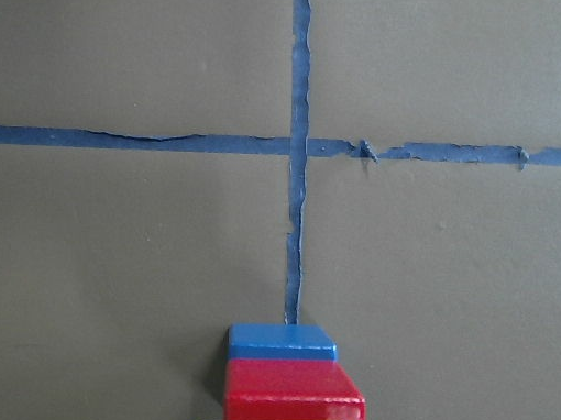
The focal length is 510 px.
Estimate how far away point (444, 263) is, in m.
0.286
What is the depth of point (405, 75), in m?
0.286
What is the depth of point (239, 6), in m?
0.284
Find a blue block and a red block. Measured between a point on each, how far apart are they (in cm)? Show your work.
Blue block: at (253, 341), depth ≈ 24.0 cm
Red block: at (265, 388), depth ≈ 19.4 cm
Offset in the image plane ≈ 0.8 cm
Depth offset = 24.0 − 19.4 = 4.6 cm
Total distance = √(offset in the image plane² + depth offset²) = √(0.8² + 4.6²) = 4.7 cm
